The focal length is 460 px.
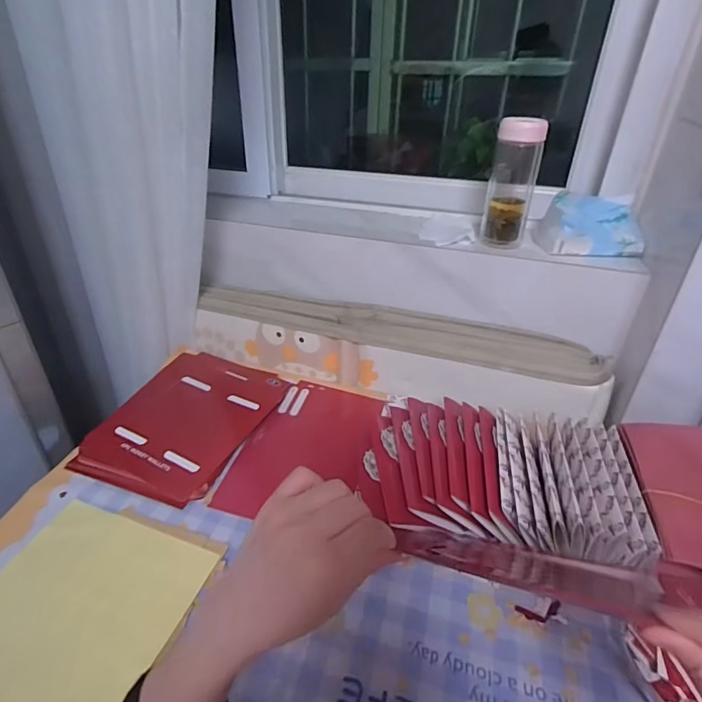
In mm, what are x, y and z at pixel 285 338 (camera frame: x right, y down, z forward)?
(-113, -23, 765)

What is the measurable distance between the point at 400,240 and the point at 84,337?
25.28 inches

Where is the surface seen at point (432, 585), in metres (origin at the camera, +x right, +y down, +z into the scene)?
(0.086, 0.249, 0.509)

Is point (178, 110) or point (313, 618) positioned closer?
point (313, 618)

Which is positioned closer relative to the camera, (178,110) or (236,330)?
(178,110)

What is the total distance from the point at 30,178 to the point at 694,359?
1.017 metres

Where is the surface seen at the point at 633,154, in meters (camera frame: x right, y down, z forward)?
(0.421, -0.297, 0.684)

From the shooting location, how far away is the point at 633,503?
50.4 cm

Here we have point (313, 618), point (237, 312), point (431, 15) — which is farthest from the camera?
point (431, 15)

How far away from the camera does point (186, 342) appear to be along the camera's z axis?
80.2cm

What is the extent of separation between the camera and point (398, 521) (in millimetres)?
520

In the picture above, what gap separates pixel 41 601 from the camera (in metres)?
0.413

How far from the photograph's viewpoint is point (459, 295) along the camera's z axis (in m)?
0.756

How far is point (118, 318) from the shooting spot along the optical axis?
0.802 metres

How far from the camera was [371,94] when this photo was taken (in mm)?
992

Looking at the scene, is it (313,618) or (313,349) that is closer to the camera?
(313,618)

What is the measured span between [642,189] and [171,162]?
2.306 ft

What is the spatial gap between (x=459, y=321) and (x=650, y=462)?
31.5cm

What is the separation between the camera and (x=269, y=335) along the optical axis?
770mm

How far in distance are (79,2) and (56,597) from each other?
683 millimetres

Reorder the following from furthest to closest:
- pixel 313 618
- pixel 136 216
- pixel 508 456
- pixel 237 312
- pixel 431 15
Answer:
pixel 431 15 → pixel 237 312 → pixel 136 216 → pixel 508 456 → pixel 313 618

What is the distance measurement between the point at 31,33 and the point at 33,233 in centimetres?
32.7

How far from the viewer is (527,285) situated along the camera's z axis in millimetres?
719
